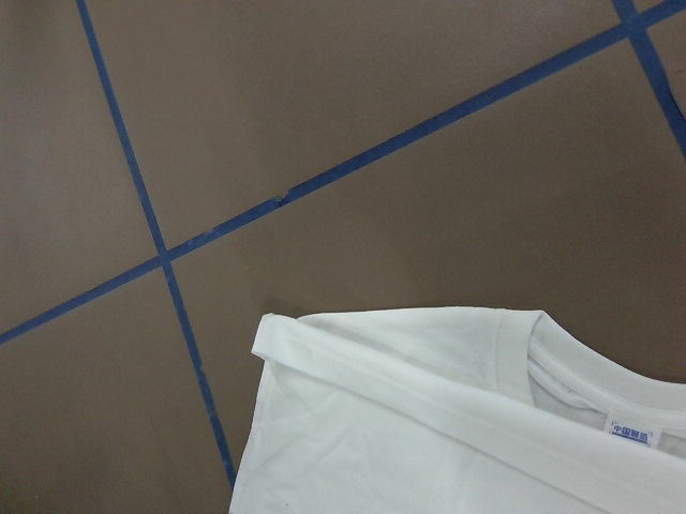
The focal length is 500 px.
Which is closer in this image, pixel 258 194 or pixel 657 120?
pixel 657 120

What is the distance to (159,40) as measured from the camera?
1.450 ft

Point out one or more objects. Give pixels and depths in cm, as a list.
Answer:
- small neck label (629, 431): 30.3 cm

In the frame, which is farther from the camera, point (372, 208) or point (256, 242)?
point (256, 242)

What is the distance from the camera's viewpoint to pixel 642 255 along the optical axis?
30.1 cm

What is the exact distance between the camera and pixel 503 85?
1.088ft

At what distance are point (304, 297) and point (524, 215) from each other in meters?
0.172

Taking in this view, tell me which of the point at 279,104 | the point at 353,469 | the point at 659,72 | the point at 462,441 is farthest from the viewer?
the point at 279,104

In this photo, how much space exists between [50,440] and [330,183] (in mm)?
389

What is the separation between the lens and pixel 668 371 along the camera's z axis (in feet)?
0.973

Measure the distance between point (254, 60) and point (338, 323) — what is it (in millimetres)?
224

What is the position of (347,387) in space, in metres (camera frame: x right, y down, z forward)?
(0.003, 0.098, 0.370)

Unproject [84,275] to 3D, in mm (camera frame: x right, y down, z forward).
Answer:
(-250, 20, 477)

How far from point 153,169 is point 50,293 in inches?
6.89

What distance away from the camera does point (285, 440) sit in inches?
15.40

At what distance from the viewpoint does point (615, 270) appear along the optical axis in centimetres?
30.7

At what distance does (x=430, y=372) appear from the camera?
349 millimetres

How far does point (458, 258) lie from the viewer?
34.4 centimetres
